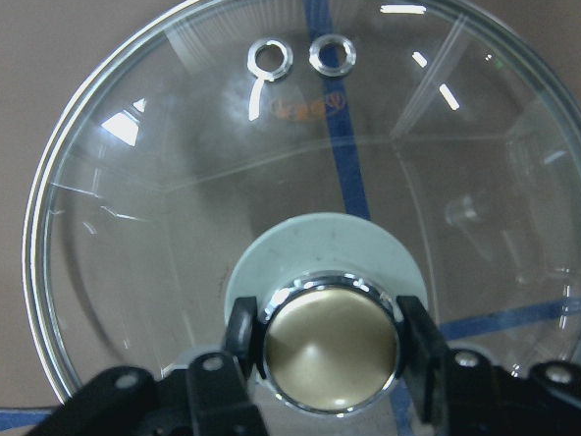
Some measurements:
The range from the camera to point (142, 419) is 103 millimetres.
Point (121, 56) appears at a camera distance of 196 millimetres.
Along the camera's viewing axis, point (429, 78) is 202 millimetres out.
